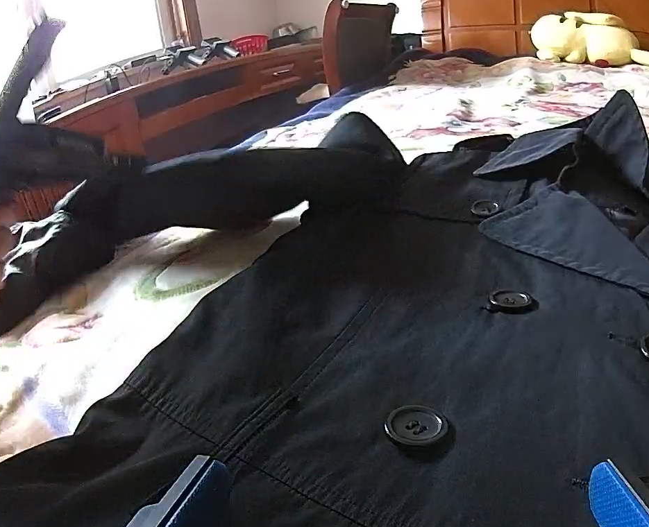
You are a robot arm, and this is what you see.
Operator: camera to the wooden desk @ x=191, y=89 distance pls
Measure in cm.
Robot: 136 centimetres
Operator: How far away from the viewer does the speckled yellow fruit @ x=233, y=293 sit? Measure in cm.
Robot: I'd need a view that shows the speckled yellow fruit, and this one doesn't.
Operator: Need depth of pixel x=310, y=18 from the camera. Measure in cm.
Robot: 207 centimetres
Operator: Does the photo show a wooden headboard? True or false?
Robot: True
Operator: Does the camera see pixel x=507, y=394 from a shorter distance than pixel x=594, y=5? True or false?
Robot: True
